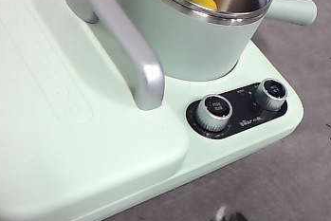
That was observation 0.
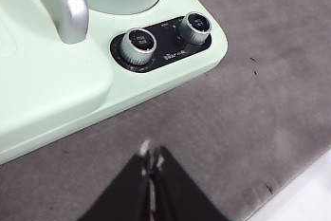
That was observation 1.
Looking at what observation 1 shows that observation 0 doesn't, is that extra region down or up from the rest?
Down.
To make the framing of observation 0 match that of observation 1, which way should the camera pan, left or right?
Right.
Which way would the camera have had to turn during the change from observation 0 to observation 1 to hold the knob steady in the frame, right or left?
Left.
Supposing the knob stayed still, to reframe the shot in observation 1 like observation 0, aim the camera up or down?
Up.
